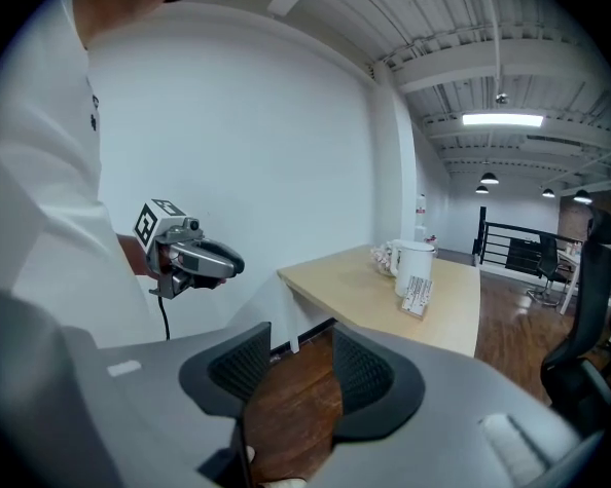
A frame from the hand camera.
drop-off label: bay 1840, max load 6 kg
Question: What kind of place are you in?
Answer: I'm in an office-like room with white walls and a dark wood floor.

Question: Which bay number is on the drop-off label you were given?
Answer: Bay 1840

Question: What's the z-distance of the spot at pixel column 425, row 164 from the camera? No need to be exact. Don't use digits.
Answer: Two hundred fifty-four centimetres

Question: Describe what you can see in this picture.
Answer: Beyond my two dark gripper fingers, a white mug and a small printed packet or card sit on a light wooden table by a white wall, while a person in white on the left holds a gripper device with a black-and-white marker on it.

